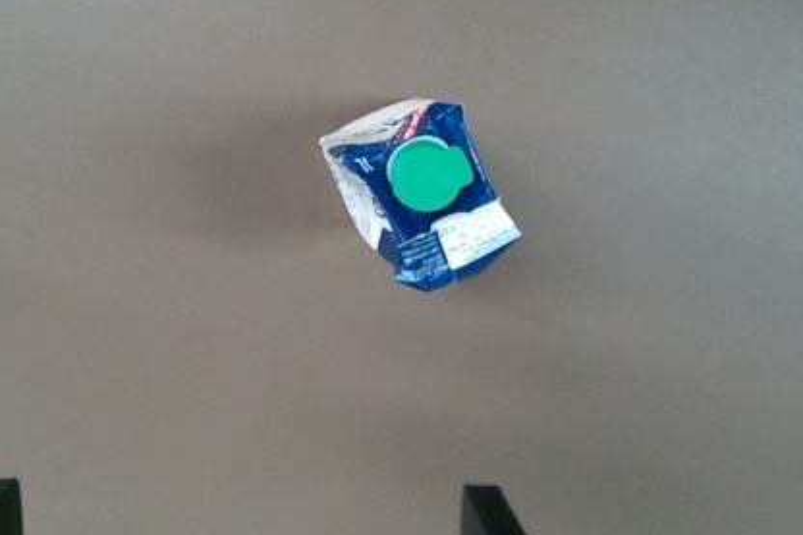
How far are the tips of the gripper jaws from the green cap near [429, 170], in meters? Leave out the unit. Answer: 0.208
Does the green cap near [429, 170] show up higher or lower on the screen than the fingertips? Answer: higher
